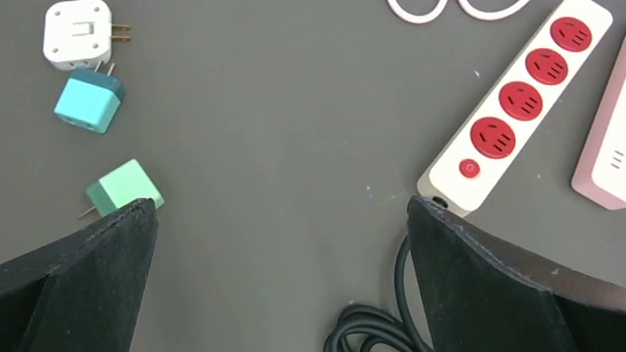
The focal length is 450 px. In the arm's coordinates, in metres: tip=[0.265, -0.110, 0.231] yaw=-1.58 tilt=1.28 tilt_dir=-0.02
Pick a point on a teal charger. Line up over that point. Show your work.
Teal charger: at (93, 94)
Where the gripper would land: (274, 286)
Gap right in the picture ≈ -0.152 m
Gap up in the picture ≈ 0.148 m
Picture right, in the arm's axes = (cos(yaw), sin(yaw)) = (cos(-1.58), sin(-1.58)) = (-0.009, -1.000)
Picture up, in the arm's axes = (-sin(yaw), cos(yaw)) = (1.000, -0.009)
Move = gap right · picture right + gap up · picture up = -0.152 · (-0.009, -1.000) + 0.148 · (1.000, -0.009) = (0.149, 0.151) m
Target = tip + move = (0.265, -0.110) + (0.149, 0.151) = (0.414, 0.041) m
Distance to move = √(0.149² + 0.151²) = 0.212 m
Lined up already (within 0.02 m)? 0.212 ≥ 0.02, so no
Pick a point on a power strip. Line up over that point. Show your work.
Power strip: at (485, 146)
Where the gripper would land: (274, 286)
Gap right in the picture ≈ 0.167 m
Gap up in the picture ≈ 0.105 m
Picture right, in the arm's axes = (cos(yaw), sin(yaw)) = (cos(-1.58), sin(-1.58)) = (-0.009, -1.000)
Picture up, in the arm's axes = (-sin(yaw), cos(yaw)) = (1.000, -0.009)
Move = gap right · picture right + gap up · picture up = 0.167 · (-0.009, -1.000) + 0.105 · (1.000, -0.009) = (0.103, -0.168) m
Target = tip + move = (0.265, -0.110) + (0.103, -0.168) = (0.368, -0.278) m
Distance to move = √(0.103² + (-0.168)²) = 0.197 m
Lined up already (within 0.02 m)? 0.197 ≥ 0.02, so no
